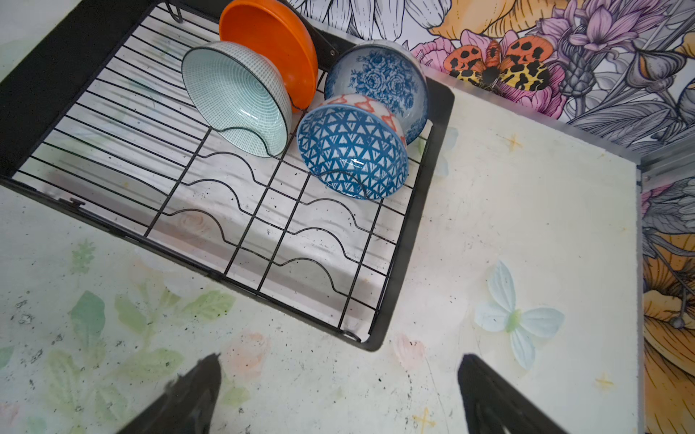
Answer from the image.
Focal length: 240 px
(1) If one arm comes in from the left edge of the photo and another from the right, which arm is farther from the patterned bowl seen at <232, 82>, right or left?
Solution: Right.
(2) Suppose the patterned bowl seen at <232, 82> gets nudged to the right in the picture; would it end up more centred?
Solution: Yes.
